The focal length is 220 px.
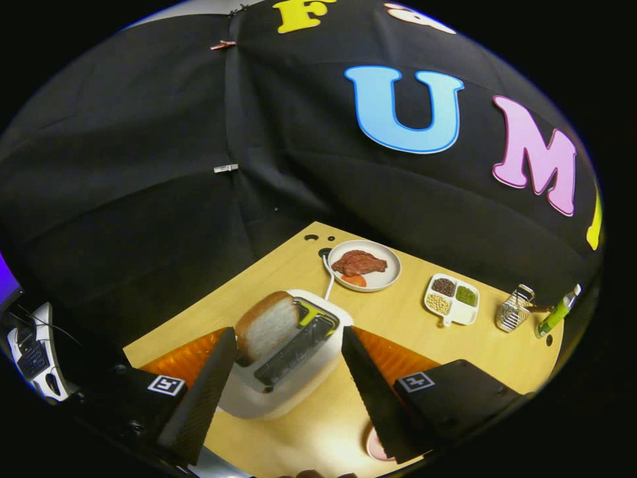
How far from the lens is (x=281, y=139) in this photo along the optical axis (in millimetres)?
732

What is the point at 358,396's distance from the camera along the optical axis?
27.9cm

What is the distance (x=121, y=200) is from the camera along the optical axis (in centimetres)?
45.5

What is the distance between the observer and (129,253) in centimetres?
52.2

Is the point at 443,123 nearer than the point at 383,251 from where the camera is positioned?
Yes

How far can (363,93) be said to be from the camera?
0.48m

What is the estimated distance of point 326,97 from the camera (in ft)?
1.80

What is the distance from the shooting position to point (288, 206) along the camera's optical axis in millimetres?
916

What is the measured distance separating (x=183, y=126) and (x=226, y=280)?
0.80 meters

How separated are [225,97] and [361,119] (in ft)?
1.83

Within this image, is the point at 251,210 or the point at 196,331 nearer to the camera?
the point at 196,331

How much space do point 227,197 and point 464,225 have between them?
34.57 inches

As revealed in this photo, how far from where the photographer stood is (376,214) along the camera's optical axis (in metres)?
0.71

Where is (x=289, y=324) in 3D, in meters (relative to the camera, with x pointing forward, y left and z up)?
(0.229, 0.031, -0.112)

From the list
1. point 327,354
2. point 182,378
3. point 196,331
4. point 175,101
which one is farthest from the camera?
point 175,101

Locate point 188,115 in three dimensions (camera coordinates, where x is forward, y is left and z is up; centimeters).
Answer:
(54.9, 44.0, 52.0)

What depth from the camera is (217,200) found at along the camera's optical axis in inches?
31.65

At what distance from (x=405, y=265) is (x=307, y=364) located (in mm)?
484

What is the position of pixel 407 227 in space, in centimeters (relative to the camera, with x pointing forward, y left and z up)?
(66.2, -28.7, 4.5)

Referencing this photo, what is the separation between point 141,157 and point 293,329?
71.7cm

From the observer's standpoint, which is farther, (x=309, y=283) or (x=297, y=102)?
(x=297, y=102)

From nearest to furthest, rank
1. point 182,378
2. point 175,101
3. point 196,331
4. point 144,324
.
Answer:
point 182,378 → point 196,331 → point 175,101 → point 144,324

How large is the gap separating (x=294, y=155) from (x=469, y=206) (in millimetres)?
620
